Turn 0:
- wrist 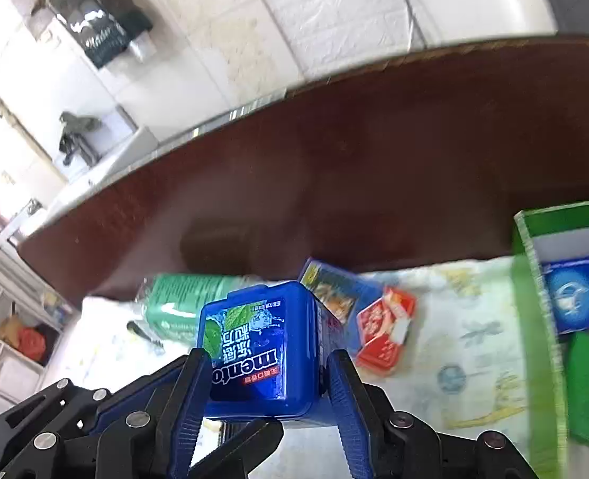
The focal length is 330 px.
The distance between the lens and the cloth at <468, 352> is 19cm.
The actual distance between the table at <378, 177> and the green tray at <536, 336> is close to 13cm.
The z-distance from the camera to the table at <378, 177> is 18cm.
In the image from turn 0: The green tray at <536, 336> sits 14cm from the camera.
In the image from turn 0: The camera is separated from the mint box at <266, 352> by 10cm.
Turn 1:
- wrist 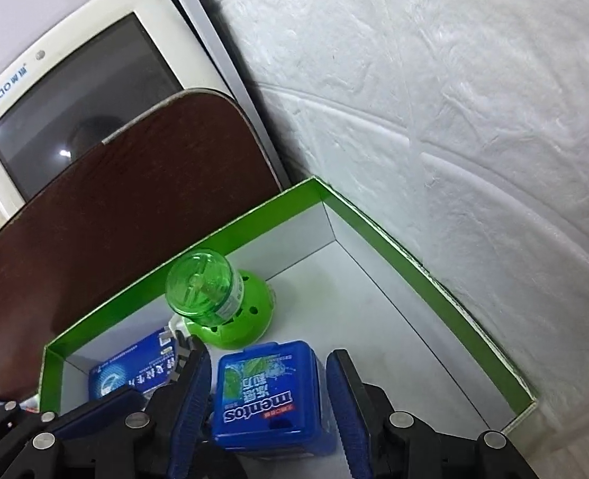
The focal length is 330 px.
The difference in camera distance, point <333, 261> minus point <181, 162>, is 6cm.
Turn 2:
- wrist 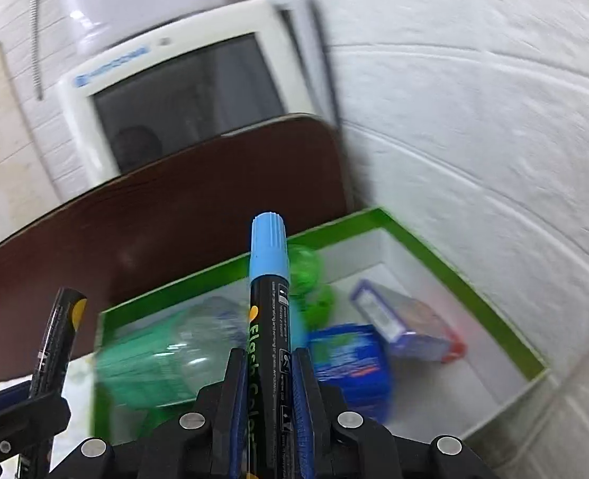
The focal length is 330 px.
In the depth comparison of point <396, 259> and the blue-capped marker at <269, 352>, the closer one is the blue-capped marker at <269, 352>.
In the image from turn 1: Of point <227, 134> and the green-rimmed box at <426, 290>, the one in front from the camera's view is the green-rimmed box at <426, 290>.
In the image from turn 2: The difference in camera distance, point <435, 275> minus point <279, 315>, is 11cm.
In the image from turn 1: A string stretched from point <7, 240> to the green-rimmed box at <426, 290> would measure 28cm.
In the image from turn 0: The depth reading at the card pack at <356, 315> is 21cm.
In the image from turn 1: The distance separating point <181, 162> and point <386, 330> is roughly 17cm.
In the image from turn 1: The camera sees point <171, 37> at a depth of 20cm.
